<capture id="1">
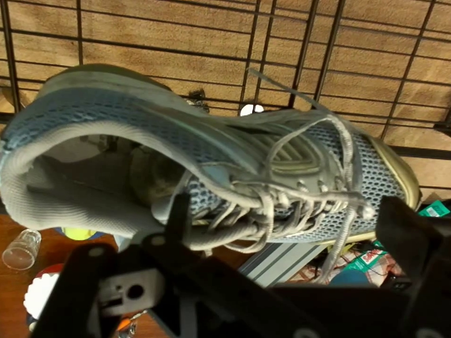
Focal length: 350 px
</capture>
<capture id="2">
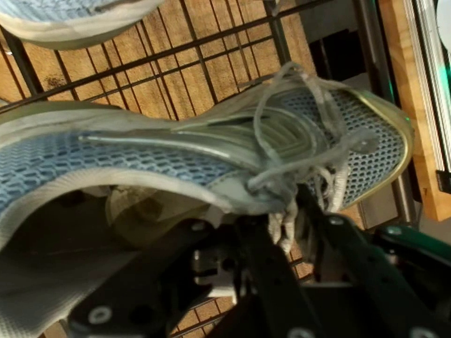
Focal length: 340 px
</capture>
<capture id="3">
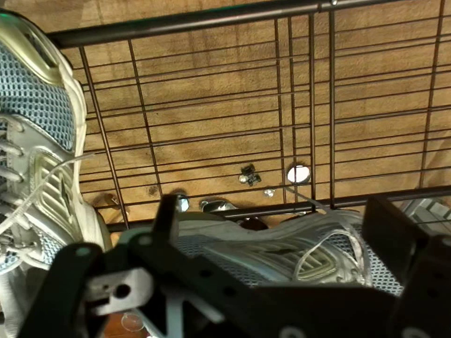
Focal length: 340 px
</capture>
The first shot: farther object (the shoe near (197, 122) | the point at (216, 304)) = The shoe near (197, 122)
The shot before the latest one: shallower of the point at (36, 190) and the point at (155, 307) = The point at (155, 307)
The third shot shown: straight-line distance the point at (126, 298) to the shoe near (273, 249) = 19 cm
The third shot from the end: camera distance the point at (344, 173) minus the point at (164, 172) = 3 cm
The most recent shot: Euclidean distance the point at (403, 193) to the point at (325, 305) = 50 cm
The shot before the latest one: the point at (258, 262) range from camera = 10 cm
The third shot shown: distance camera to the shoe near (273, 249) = 29 cm
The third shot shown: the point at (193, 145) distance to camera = 64 cm
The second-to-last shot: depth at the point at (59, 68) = 51 cm
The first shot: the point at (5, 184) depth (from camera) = 15 cm
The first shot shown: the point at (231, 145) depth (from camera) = 17 cm
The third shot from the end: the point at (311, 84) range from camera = 57 cm
